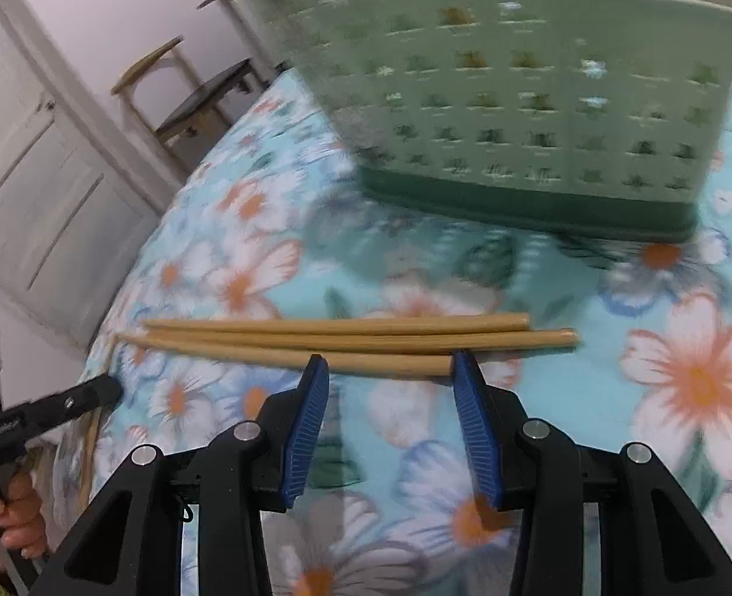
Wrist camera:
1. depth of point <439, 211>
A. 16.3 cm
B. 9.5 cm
A
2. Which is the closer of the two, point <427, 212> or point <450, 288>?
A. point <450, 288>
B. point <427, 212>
A
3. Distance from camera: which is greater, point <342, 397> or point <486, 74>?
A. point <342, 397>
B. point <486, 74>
A
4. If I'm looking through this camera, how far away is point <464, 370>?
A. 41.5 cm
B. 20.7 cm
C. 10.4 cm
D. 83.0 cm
C
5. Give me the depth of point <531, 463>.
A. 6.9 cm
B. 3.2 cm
A
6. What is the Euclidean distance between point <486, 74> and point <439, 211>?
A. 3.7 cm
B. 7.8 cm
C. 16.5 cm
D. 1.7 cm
B
